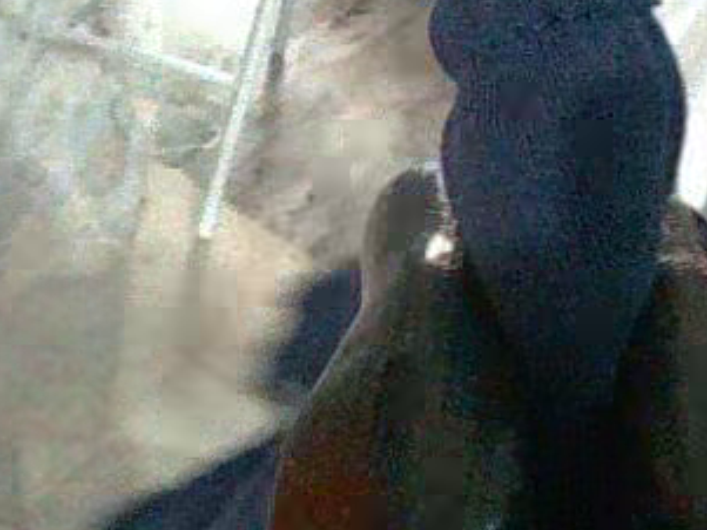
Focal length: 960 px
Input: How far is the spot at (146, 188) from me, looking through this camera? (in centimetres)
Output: 114.1 cm
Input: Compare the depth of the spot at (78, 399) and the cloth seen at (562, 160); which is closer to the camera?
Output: The cloth seen at (562, 160)
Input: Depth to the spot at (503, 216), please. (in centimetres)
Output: 6.3 cm
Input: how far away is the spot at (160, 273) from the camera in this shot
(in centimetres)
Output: 107.2 cm
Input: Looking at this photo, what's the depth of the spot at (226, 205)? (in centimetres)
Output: 116.0 cm
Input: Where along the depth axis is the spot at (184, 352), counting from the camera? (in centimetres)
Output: 101.7 cm
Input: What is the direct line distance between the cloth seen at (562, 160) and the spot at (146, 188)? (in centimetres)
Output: 111.2 cm
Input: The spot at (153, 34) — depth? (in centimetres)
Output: 132.4 cm
